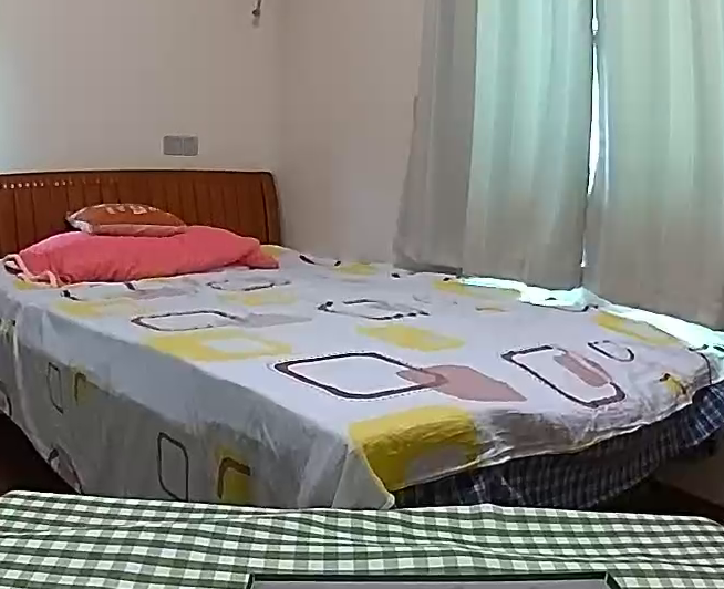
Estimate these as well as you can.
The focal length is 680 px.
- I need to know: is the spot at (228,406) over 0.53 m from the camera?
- Yes
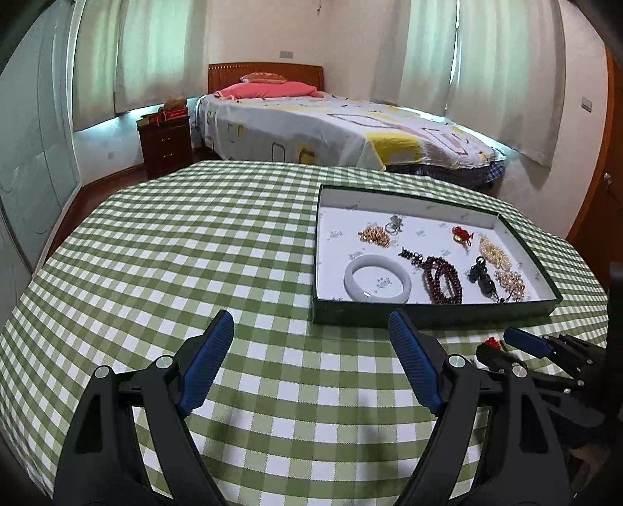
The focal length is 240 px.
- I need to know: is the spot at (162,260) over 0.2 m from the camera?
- Yes
